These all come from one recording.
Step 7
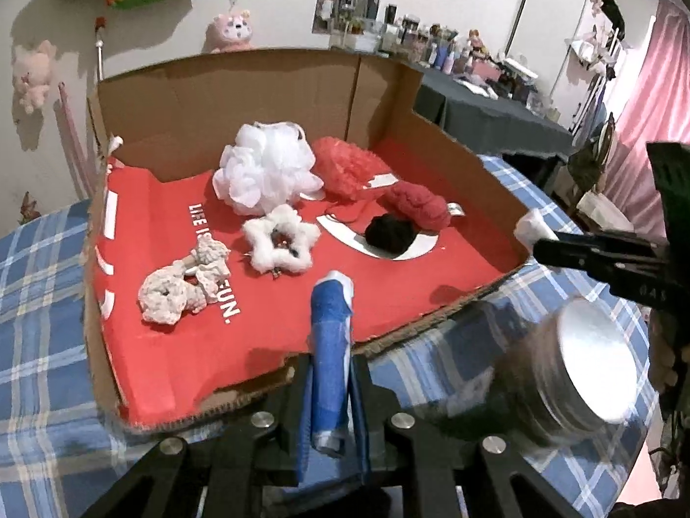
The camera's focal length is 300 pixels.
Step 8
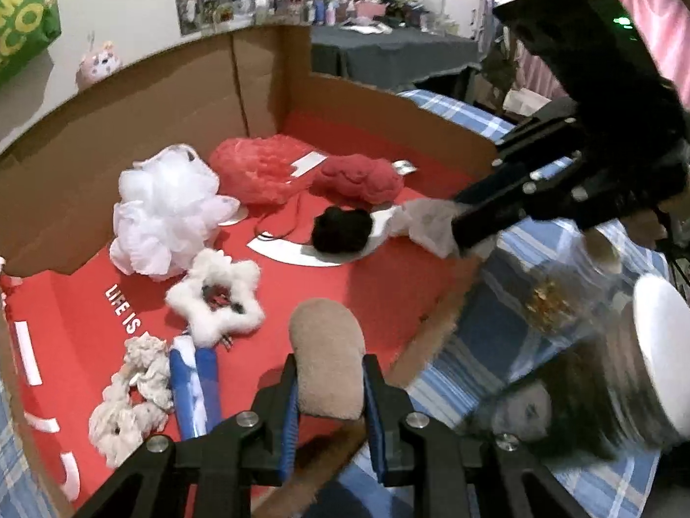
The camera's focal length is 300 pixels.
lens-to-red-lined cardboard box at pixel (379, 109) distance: 24.3 centimeters
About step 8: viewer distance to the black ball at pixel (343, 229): 19.6 centimeters
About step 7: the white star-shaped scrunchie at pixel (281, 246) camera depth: 24.2 centimeters
